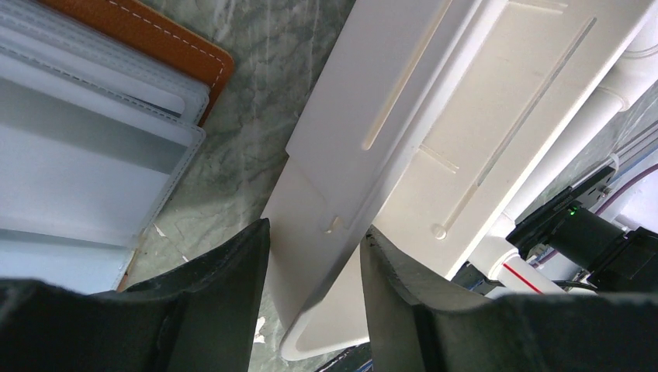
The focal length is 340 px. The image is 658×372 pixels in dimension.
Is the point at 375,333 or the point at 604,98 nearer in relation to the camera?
the point at 375,333

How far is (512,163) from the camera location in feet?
0.532

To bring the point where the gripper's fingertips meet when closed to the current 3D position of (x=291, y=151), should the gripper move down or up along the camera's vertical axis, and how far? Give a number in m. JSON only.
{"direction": "up", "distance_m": 0.034}

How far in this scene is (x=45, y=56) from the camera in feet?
0.275

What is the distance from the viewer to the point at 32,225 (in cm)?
10.6

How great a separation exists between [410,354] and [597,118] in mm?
305

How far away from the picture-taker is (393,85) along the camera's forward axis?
0.348 feet

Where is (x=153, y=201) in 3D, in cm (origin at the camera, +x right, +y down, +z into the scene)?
(-6.4, 0.5, 12.2)

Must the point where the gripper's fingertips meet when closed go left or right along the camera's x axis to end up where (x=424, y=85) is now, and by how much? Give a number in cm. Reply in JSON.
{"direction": "right", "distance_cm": 3.4}

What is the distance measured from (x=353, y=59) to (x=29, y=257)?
132 millimetres

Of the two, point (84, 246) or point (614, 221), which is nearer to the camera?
point (84, 246)

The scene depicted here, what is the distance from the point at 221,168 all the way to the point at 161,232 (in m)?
0.039

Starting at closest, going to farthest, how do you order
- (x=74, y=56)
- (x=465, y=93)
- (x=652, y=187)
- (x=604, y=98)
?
(x=74, y=56) < (x=465, y=93) < (x=604, y=98) < (x=652, y=187)

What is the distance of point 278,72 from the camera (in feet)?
0.438

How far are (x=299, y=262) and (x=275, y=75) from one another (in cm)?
7.5

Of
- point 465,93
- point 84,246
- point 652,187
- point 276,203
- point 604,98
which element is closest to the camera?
point 84,246

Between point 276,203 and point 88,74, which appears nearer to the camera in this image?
point 88,74

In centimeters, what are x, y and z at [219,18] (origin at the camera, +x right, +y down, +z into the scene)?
(-3.7, -5.7, 11.2)

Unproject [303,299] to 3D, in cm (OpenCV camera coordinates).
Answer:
(-0.9, 4.2, 12.5)

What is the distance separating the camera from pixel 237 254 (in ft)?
0.328

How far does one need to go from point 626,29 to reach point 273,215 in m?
0.169

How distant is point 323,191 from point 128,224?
7.3cm

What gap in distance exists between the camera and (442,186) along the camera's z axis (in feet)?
0.602

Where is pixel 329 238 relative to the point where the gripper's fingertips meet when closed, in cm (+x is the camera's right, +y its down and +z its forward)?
(0.7, 0.1, -2.9)

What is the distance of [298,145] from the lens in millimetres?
145

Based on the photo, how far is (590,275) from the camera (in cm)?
38.2

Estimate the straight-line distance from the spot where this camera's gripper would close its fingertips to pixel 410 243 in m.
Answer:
0.071
